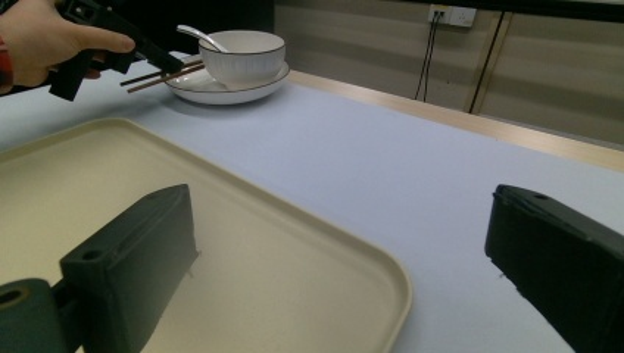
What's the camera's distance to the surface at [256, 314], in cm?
19.2 centimeters
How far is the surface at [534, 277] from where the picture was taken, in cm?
7.6 centimeters
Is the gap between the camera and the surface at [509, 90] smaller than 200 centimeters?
yes
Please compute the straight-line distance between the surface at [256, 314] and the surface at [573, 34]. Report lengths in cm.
147.1 centimeters
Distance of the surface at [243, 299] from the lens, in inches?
7.9 inches
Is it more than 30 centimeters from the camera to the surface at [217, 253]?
no
